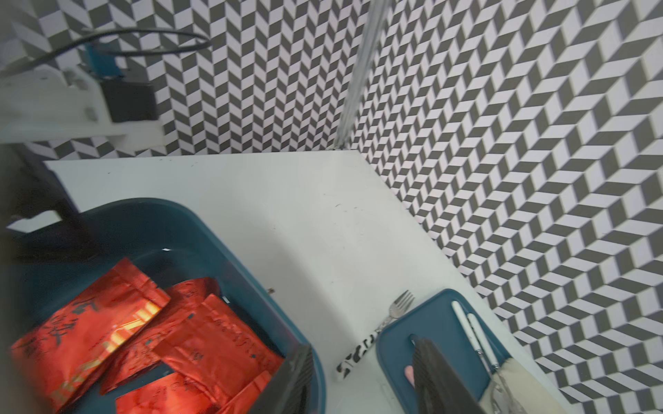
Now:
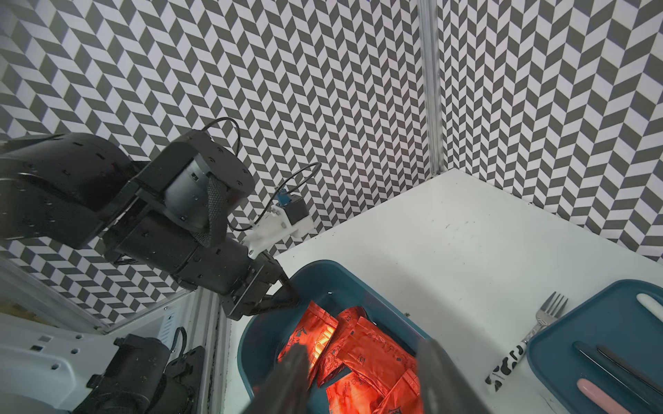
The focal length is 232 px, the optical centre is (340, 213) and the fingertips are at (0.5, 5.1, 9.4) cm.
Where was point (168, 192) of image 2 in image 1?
out of view
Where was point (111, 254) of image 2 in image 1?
out of view
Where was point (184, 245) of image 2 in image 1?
out of view
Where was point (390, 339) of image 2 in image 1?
[248, 329]
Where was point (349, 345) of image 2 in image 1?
[180, 335]
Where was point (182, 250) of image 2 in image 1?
out of view
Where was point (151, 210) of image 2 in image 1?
out of view
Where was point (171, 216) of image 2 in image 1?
out of view
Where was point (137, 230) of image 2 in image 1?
out of view
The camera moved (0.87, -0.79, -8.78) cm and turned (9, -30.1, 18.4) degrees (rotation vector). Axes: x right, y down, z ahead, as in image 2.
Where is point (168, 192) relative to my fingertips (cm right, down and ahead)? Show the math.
Same point in image 1: out of view, so can't triangulate
Estimated depth ≈ 19.3 cm
Right of the camera = (x - centre x) * depth / focal length = (168 - 340) * 19.3 / 232 = -14.3 cm
Down from the camera = (y - centre y) * depth / focal length = (192 - 213) * 19.3 / 232 = -1.7 cm
From the fingertips = (right, down, depth) - fingertips = (-14.3, -1.7, 19.3) - (0.5, 5.1, 9.4) = (-14.8, -6.8, 9.9) cm
Between the fingers? no
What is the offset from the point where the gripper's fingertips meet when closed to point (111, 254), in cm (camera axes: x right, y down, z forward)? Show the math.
Same point in image 1: out of view, so can't triangulate
Estimated depth ≈ 19.8 cm
Right of the camera ≈ -19.7 cm
Down from the camera ≈ 3.3 cm
From the fingertips = (right, down, depth) - fingertips = (-19.7, 3.3, 19.8) - (0.5, 5.1, 9.4) = (-20.2, -1.8, 10.4) cm
Between the fingers? no
